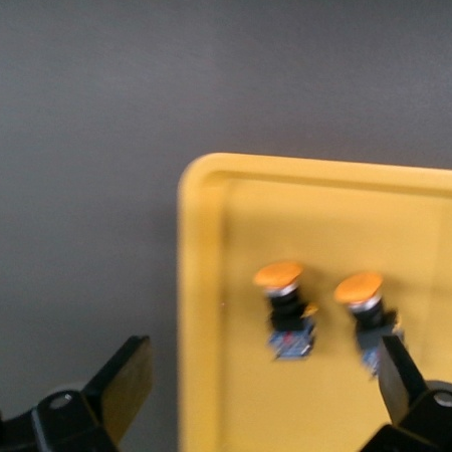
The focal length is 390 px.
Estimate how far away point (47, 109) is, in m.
0.391
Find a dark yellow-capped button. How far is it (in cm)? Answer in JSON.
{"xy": [359, 286], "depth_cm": 31.2}
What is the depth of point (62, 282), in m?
0.425
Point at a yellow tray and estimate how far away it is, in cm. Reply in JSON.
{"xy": [444, 233], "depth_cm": 30.8}
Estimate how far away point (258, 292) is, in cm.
35.9
